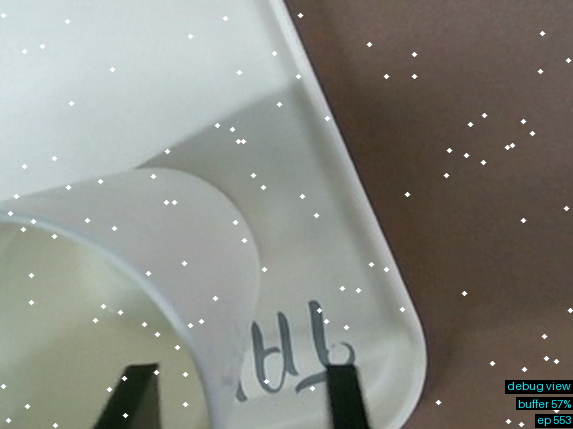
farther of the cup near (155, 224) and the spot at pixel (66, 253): spot at pixel (66, 253)
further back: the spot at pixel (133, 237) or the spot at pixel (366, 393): spot at pixel (366, 393)
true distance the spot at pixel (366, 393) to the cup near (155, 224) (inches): 4
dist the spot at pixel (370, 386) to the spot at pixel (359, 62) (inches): 4
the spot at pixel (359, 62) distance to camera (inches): 7
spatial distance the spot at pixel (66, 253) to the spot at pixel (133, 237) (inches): 3
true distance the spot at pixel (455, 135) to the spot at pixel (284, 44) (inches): 2
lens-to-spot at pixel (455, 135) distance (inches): 7
